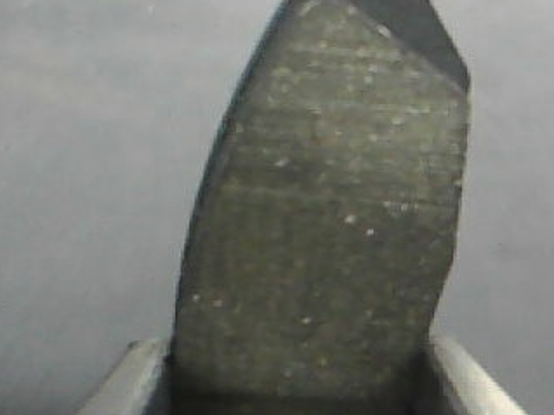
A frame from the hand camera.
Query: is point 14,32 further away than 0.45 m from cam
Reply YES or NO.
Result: YES.
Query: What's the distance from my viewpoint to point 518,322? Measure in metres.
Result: Roughly 0.474 m.
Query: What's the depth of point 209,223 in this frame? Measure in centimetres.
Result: Roughly 12.0 cm.
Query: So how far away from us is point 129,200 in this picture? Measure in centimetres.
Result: Roughly 56.5 cm.
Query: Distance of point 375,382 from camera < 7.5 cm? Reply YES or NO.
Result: NO.
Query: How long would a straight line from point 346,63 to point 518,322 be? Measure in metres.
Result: Roughly 0.388 m.
